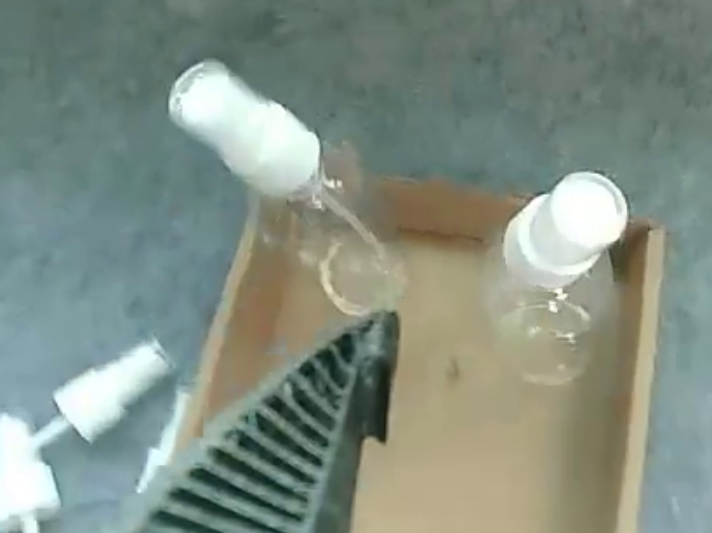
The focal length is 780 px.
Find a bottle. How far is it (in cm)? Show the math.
Position in the image: (316, 209)
Edges: (258, 212), (344, 148)
Size in pixels = √((344 − 258)² + (212 − 148)²) = 107 px
Physical size ≈ 3.4 cm
Depth = focal length × physical size / size in pixels = 780 × 3.4 / 107 = 24.8 cm
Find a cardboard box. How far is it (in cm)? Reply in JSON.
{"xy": [497, 495], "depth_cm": 28.5}
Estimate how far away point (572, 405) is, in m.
0.294
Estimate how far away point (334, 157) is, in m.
0.240
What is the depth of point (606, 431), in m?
0.289
